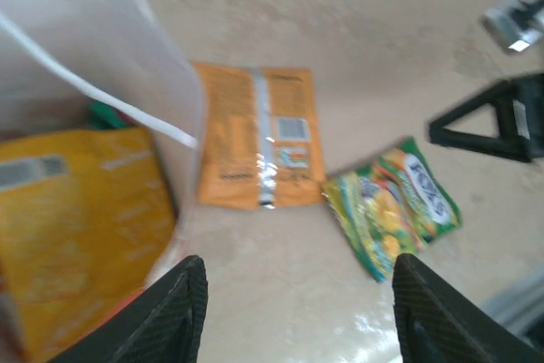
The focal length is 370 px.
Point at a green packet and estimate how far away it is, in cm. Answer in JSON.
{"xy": [389, 204], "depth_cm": 45.1}
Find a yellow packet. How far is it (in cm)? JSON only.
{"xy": [86, 222], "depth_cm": 26.3}
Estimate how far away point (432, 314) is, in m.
0.071
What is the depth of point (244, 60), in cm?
48.6
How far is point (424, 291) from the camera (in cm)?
7.5
